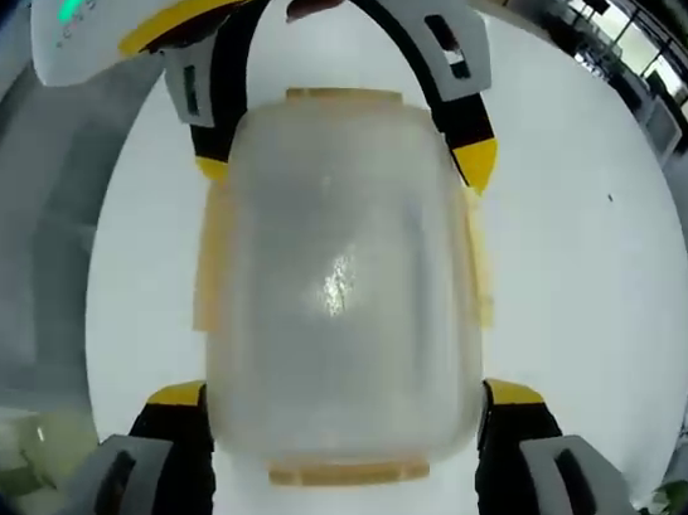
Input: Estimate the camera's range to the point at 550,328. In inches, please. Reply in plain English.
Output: The point at 550,328 is at a depth of 6.5 in.
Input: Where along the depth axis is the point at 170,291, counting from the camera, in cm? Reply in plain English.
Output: The distance between the lens and the point at 170,291 is 15.9 cm.
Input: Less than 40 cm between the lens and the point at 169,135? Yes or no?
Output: Yes.
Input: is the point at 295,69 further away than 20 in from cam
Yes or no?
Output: No.
